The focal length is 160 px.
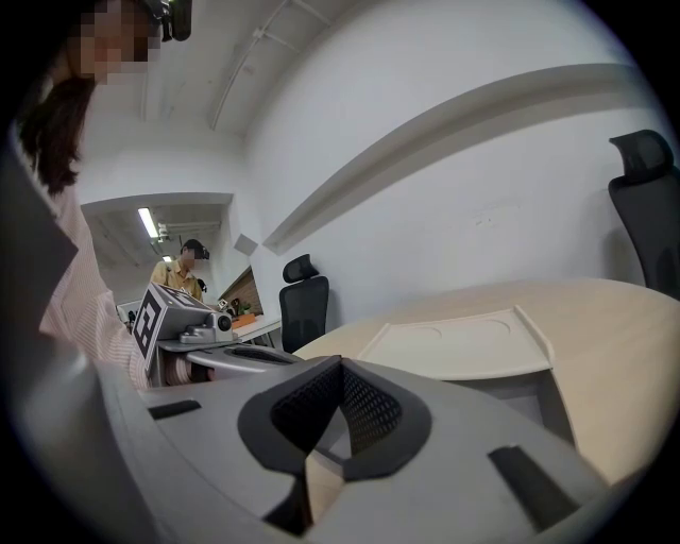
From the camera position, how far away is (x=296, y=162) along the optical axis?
93.3 centimetres

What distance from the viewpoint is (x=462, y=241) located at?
58.6cm

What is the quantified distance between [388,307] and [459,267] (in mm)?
428

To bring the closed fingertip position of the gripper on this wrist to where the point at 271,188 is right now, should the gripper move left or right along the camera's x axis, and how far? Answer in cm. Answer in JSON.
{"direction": "left", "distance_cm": 57.0}

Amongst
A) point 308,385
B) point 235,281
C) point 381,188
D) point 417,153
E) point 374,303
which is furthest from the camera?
point 235,281

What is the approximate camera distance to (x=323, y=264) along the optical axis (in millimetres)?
1144

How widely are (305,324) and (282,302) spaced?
30.6 cm

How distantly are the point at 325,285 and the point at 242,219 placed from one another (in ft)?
3.549

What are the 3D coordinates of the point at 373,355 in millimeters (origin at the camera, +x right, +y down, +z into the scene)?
(52, 133, 236)

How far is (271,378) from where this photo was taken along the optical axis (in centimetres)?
7.4

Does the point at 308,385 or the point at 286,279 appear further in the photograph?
the point at 286,279

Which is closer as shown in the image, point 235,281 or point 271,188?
point 271,188

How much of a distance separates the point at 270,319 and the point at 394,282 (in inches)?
40.07

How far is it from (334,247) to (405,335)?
848 mm

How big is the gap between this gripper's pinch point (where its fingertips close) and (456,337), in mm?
208

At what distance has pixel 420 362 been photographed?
180mm

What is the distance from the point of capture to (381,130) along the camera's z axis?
554mm

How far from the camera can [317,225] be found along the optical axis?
110.7 centimetres

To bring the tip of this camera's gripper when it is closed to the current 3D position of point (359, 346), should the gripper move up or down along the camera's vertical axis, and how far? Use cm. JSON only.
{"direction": "down", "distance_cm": 15.9}

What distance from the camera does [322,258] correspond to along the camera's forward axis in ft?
3.746

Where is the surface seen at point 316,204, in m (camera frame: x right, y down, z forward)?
(-0.167, -0.455, 1.018)

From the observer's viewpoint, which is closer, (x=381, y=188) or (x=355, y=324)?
(x=355, y=324)

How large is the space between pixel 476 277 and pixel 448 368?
2.073 feet

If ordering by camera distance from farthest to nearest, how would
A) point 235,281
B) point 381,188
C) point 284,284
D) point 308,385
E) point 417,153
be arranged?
point 235,281
point 284,284
point 381,188
point 417,153
point 308,385

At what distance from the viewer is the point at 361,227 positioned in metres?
0.888

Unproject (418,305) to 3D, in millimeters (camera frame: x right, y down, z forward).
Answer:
(329, 142, 638)

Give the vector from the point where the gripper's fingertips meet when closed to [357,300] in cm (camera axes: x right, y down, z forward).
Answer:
(11.3, 12.6, 90.5)
